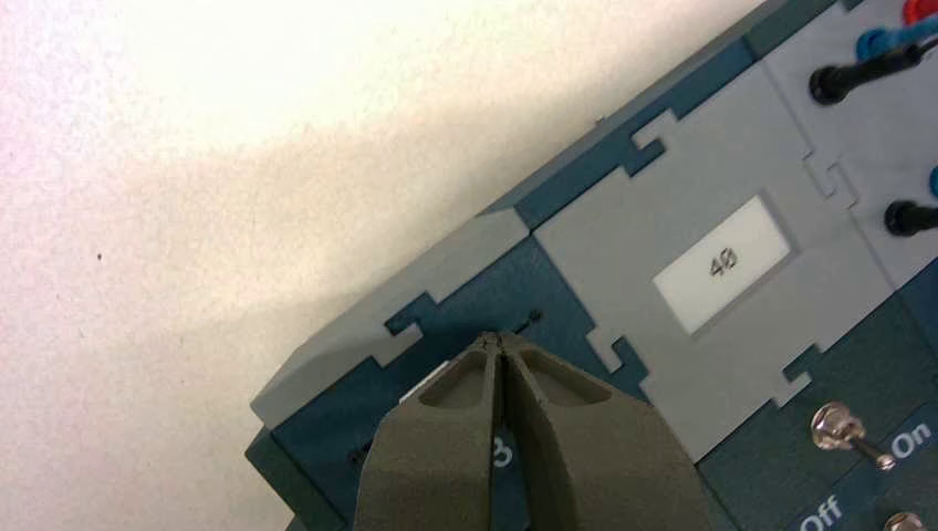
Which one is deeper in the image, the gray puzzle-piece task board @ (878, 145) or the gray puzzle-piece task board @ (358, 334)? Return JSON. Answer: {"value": "gray puzzle-piece task board @ (878, 145)"}
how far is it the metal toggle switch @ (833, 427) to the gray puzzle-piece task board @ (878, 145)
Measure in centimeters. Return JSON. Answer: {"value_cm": 10.2}
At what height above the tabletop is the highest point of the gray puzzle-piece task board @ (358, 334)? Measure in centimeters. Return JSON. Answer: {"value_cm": 8.9}
